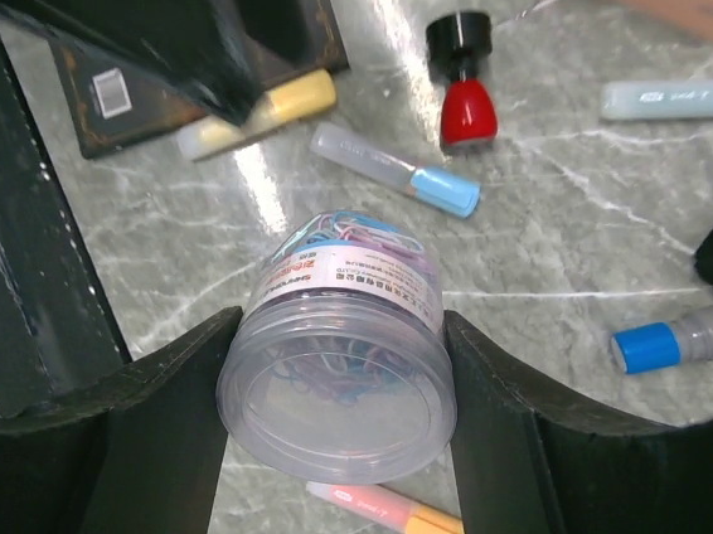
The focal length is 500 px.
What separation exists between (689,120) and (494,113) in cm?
12.8

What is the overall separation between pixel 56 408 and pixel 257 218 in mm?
289

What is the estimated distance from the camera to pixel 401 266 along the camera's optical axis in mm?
129

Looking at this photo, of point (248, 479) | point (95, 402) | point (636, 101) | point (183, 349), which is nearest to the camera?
point (95, 402)

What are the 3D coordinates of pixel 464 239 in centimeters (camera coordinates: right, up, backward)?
(7.3, 1.9, -33.8)

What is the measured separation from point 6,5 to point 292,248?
8.7 cm

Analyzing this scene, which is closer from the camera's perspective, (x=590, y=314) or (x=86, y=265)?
(x=590, y=314)

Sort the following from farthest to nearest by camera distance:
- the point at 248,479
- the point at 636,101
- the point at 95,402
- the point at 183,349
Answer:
the point at 248,479
the point at 636,101
the point at 183,349
the point at 95,402

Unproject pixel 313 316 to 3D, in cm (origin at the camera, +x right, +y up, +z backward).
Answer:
(-0.9, -1.1, -10.7)

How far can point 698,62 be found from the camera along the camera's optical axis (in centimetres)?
31.1

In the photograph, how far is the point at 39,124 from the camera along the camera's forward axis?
0.380m

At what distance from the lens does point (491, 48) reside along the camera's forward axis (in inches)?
12.00

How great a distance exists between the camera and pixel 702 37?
0.309 m

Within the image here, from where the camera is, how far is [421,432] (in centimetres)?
11.7

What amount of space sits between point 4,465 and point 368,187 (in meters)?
0.308

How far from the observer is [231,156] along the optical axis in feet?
1.176

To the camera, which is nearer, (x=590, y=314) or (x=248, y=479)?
(x=590, y=314)

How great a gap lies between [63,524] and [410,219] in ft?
0.970

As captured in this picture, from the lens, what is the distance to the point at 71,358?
1.255ft

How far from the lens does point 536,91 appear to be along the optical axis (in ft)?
1.070

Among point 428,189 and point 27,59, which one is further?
point 27,59

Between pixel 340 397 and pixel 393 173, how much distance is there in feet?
0.774

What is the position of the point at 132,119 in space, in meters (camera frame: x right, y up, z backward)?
(-0.163, 0.108, -0.357)
